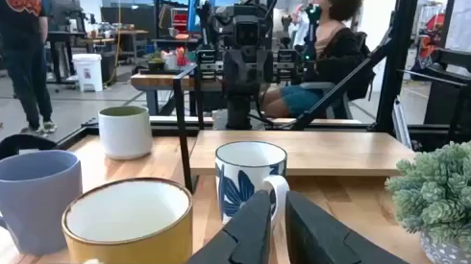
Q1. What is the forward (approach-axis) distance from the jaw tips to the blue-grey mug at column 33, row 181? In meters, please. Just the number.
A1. 0.189

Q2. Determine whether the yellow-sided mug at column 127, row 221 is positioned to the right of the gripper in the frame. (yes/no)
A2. No.

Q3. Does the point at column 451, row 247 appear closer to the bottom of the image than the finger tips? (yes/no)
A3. Yes.

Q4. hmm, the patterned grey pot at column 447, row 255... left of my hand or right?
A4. right

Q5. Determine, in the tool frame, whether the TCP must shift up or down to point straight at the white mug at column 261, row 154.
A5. down

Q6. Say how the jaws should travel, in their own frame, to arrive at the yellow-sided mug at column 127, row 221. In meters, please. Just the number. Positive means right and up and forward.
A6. -0.111, -0.083, 0.119

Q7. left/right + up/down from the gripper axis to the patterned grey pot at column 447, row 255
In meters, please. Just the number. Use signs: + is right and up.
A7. 0.195, -0.159

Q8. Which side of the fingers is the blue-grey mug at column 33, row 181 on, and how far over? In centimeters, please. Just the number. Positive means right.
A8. -23.5

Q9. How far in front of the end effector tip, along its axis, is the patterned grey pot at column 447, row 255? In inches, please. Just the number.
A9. 6.8

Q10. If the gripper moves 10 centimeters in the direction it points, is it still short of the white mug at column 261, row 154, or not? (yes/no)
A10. Yes.

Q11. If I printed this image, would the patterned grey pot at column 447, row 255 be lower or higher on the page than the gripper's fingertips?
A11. Lower.

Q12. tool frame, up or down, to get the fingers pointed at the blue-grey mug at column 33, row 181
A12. down

